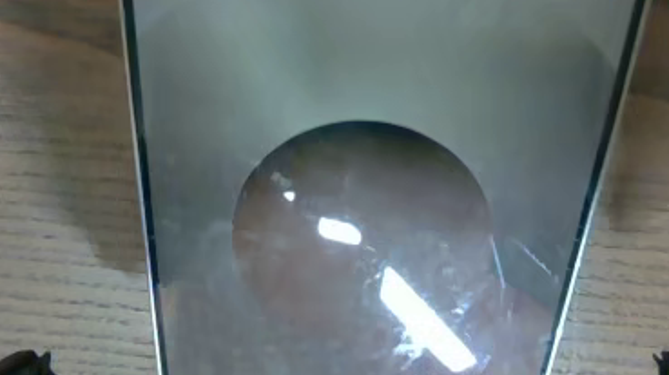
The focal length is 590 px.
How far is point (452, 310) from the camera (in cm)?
11.4
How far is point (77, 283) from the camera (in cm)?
11.8
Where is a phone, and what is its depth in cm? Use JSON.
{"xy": [378, 69], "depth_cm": 9.5}
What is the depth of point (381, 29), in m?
0.092
